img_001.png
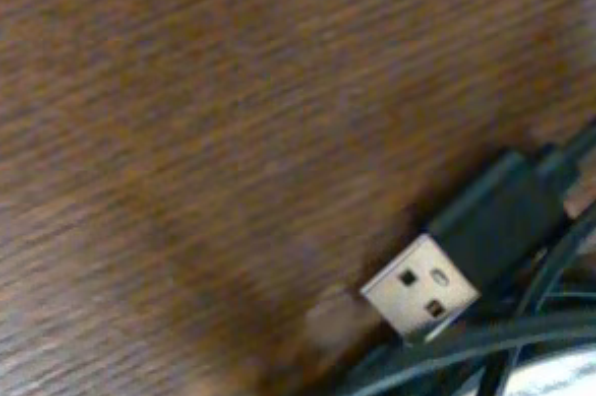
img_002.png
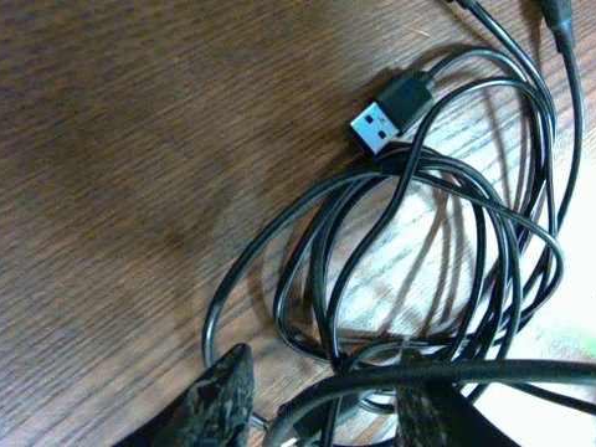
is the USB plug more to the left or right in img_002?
Right
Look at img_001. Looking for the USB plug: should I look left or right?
Right
